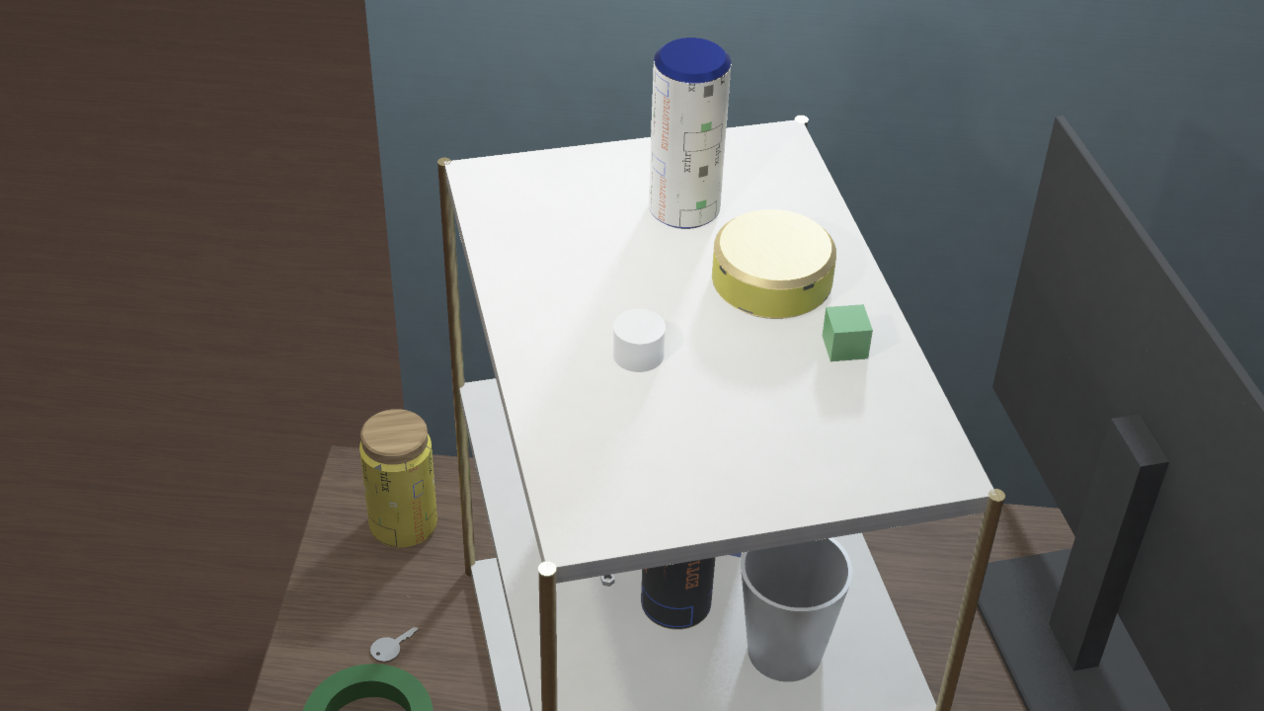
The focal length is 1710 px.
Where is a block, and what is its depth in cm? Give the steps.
Pixel: (847, 333)
Opposite edges: (845, 305), (849, 359)
Size in pixels = √((849 - 845)² + (359 - 305)²) = 54 px
Actual size ≈ 3.6 cm
Distance from the camera = focal length × actual size / size in pixels = 1710 × 3.6 / 54 = 114.0 cm
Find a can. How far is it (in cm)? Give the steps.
Pixel: (773, 264)
Opposite edges: (712, 264), (834, 264)
Size in pixels = 834 - 712 = 122 px
Actual size ≈ 8.3 cm
Distance from the camera = focal length × actual size / size in pixels = 1710 × 8.3 / 122 = 116.3 cm
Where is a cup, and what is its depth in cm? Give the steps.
Pixel: (798, 585)
Opposite edges: (744, 615), (841, 607)
Size in pixels = √((841 - 744)² + (615 - 607)²) = 97 px
Actual size ≈ 6.9 cm
Distance from the camera = focal length × actual size / size in pixels = 1710 × 6.9 / 97 = 121.6 cm
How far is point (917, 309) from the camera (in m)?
1.995
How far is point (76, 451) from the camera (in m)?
2.668
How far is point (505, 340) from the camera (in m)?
1.152
